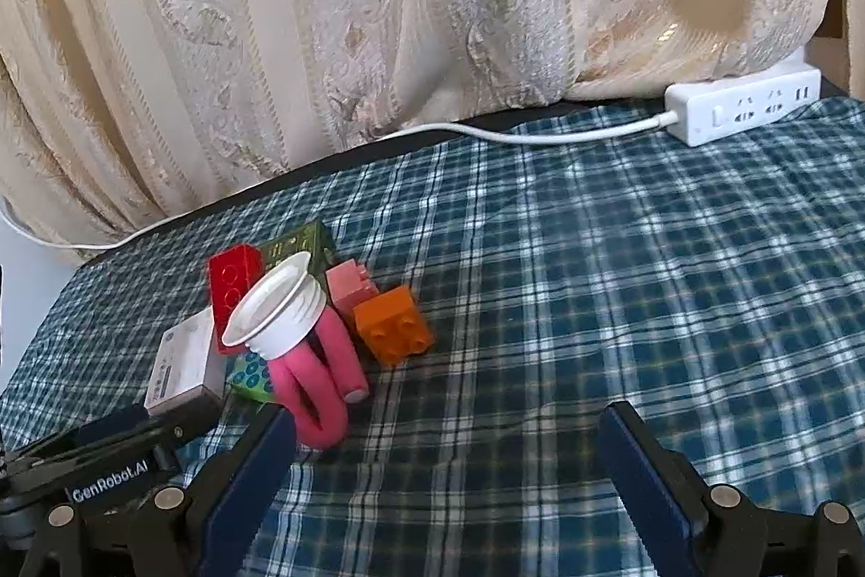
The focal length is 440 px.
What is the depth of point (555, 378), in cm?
19.6
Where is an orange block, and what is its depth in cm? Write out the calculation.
Location: (390, 321)
Edge pixels: (376, 296), (406, 356)
Size in pixels = √((406 - 376)² + (356 - 296)²) = 67 px
Actual size ≈ 3.5 cm
Distance from the camera = focal length · actual size / size in pixels = 440 · 3.5 / 67 = 23.0 cm
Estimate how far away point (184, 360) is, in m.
0.256
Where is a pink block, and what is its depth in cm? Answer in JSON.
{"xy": [350, 286], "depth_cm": 24.2}
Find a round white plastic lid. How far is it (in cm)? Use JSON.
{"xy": [272, 318], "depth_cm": 19.0}
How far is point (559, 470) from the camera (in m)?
0.163
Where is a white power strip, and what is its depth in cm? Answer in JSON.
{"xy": [722, 108], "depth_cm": 27.3}
